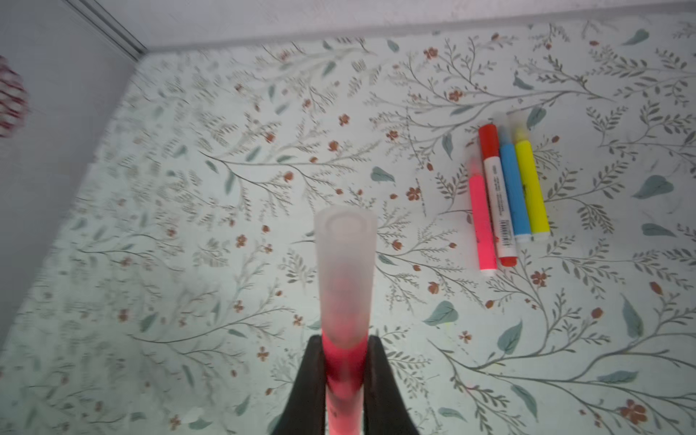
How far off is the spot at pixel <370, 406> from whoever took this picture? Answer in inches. By my estimate, the spot at pixel <370, 406> is 2.5 inches from the camera.
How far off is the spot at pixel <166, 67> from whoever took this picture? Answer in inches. By my estimate, the spot at pixel <166, 67> is 19.6 inches from the camera.
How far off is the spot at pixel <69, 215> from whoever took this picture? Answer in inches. By my estimate, the spot at pixel <69, 215> is 17.7 inches from the camera.
